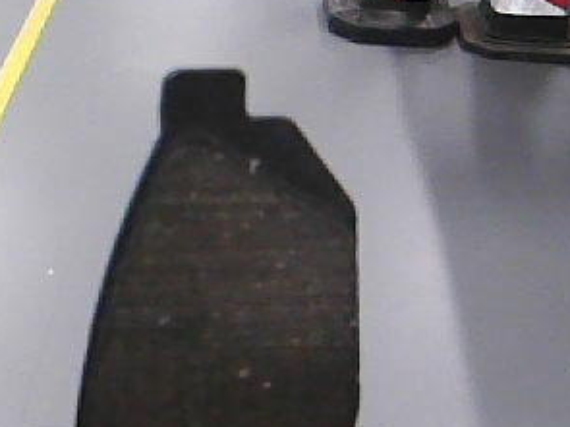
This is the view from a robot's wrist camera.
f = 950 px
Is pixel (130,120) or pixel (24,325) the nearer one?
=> pixel (24,325)
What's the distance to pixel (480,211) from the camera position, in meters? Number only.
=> 2.08
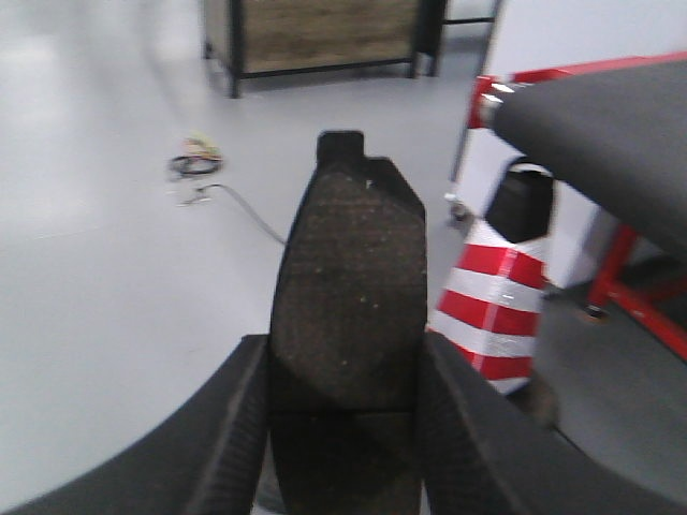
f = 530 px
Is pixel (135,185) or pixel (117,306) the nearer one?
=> pixel (117,306)
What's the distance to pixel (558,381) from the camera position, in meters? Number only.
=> 1.39
